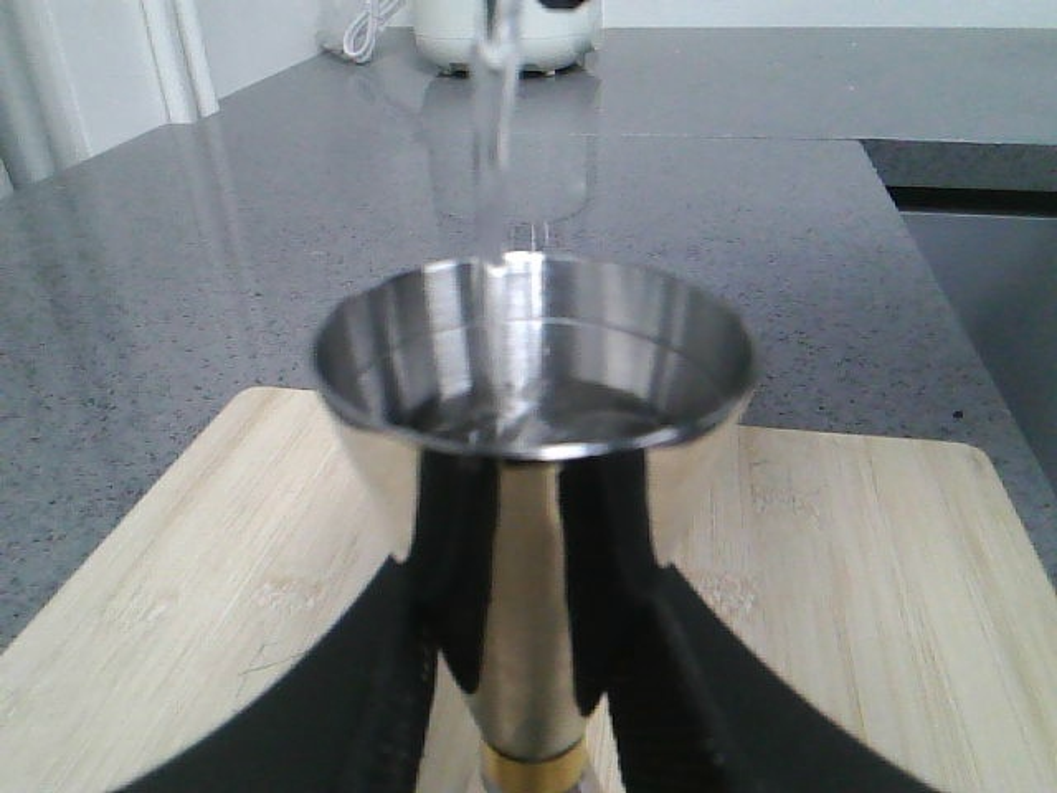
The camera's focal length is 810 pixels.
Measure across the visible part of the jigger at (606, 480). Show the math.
Real size ≈ 3.5 cm
Edge pixels: (405, 566), (721, 432)
Size in the image = √((721 − 405)² + (566 − 432)²) = 343 px
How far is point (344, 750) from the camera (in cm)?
6.5
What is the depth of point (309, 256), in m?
0.492
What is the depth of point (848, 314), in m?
0.410
